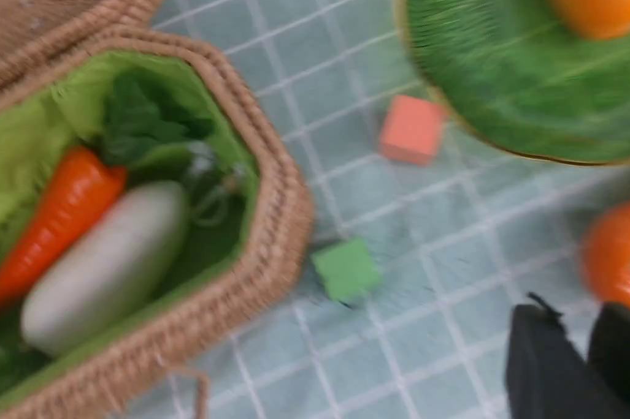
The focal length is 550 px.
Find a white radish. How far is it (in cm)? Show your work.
Position in the image: (102, 265)
Opposite edges: (79, 239), (141, 301)
Apparent size = √((141 − 79)² + (301 − 239)²) = 88 px
Physical size ≈ 5.5 cm
Distance from the camera = focal length × physical size / apparent size = 550 × 5.5 / 88 = 34.4 cm
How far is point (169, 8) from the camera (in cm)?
44.9
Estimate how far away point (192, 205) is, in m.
0.400
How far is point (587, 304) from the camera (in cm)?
41.8
